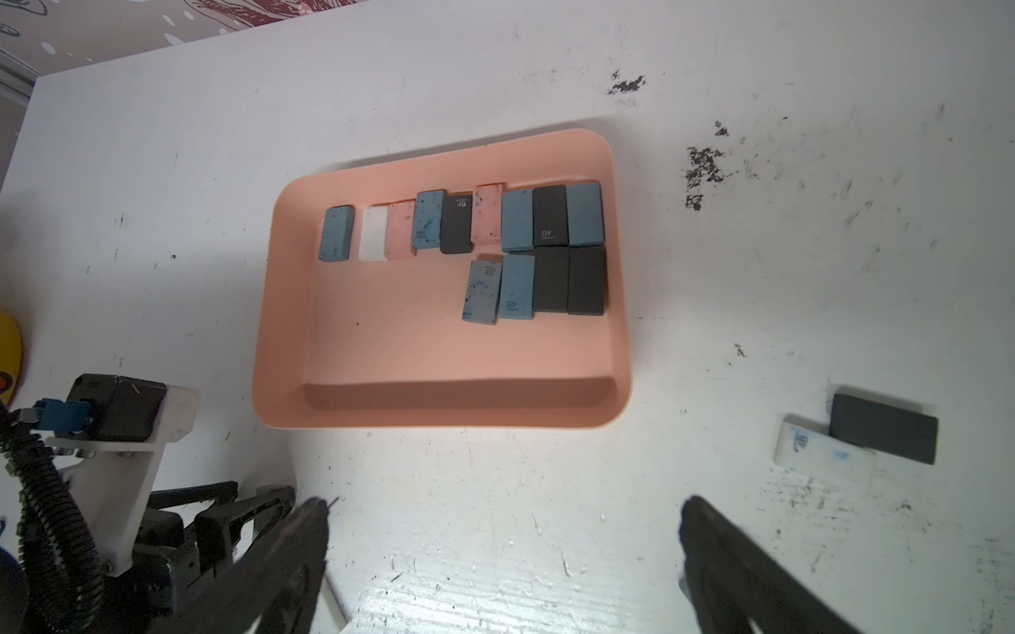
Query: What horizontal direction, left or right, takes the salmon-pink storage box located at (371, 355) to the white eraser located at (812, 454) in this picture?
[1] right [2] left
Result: 1
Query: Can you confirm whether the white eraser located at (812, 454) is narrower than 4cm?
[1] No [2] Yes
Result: 2
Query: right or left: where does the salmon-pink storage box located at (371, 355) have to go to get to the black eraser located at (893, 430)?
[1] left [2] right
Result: 2
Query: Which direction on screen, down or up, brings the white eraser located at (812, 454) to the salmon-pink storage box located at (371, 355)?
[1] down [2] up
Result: 2
